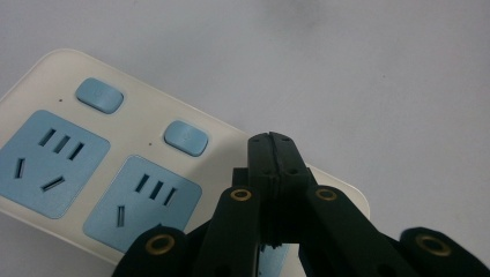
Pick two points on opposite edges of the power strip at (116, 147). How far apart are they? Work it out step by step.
True size ≈ 7.0 cm
Endpoints: (70, 243), (146, 85)
Apparent size = sqrt((146 - 70)^2 + (243 - 85)^2) = 175 px
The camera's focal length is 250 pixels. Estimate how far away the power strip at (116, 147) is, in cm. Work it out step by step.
Depth = focal length * true size / apparent size = 250 * 7.0 / 175 = 10.0 cm
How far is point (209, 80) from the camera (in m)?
0.155
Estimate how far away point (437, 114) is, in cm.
18.1
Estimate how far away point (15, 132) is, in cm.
9.9
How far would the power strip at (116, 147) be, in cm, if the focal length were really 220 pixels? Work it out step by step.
Depth = focal length * true size / apparent size = 220 * 7.0 / 175 = 8.8 cm
